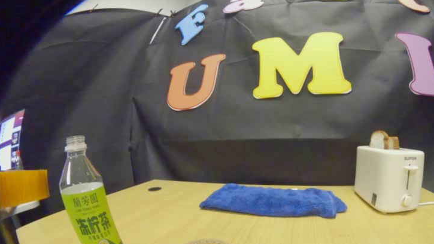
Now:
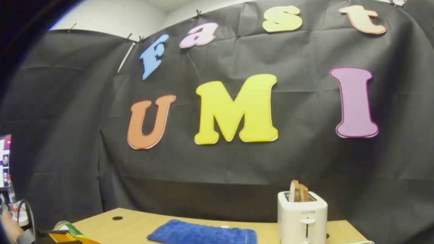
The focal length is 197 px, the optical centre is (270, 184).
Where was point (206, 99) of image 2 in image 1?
[265, 54]
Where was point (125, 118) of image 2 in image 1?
[163, 82]
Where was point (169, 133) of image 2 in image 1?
[220, 90]
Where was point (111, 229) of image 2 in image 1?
[147, 202]
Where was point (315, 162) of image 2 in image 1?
[391, 117]
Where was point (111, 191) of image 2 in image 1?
[145, 162]
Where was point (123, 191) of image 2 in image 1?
[160, 161]
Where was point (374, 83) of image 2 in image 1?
[433, 50]
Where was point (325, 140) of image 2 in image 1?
[401, 95]
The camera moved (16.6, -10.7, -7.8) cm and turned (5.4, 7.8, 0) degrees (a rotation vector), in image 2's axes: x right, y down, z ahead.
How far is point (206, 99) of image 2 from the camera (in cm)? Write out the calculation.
In image 1: (265, 54)
Lens distortion: too large to triangulate
Estimated depth ≈ 74.7 cm
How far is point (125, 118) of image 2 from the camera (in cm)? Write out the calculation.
In image 1: (163, 82)
Lens distortion: too large to triangulate
Estimated depth ≈ 86.0 cm
